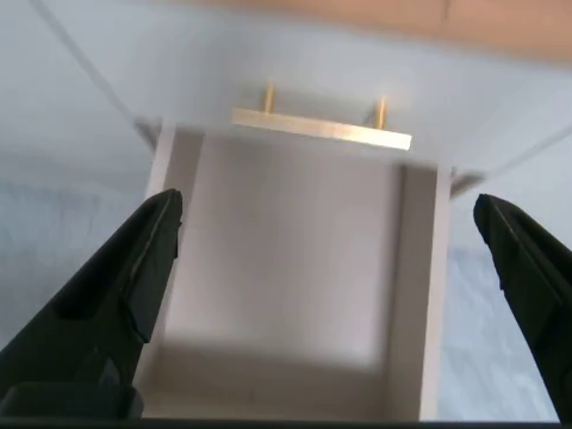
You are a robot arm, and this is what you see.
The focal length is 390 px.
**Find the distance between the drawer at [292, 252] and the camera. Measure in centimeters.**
Approximately 59 cm.

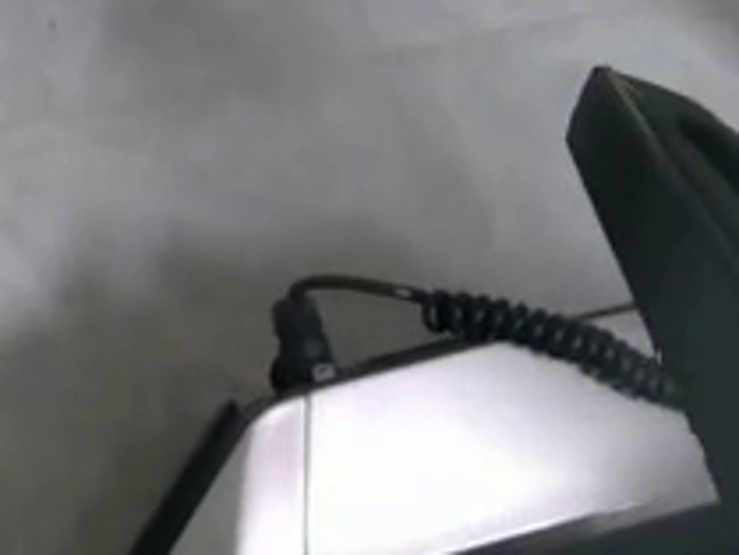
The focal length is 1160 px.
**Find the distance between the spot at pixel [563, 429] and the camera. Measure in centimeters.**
Approximately 58 cm.

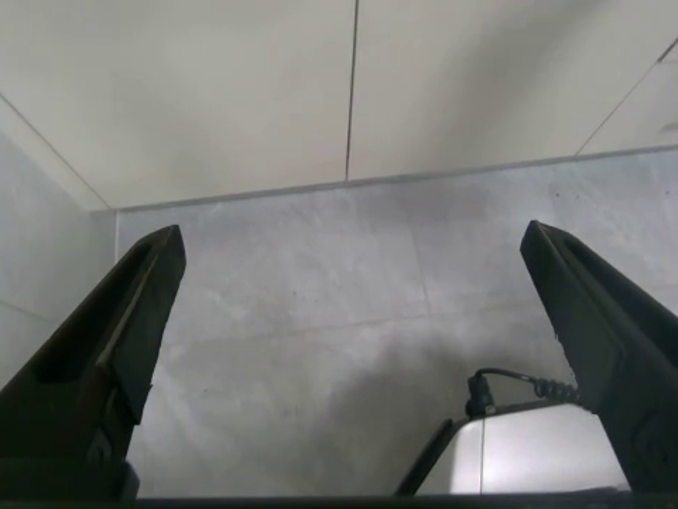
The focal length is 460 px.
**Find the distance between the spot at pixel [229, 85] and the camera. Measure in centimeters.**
Approximately 54 cm.

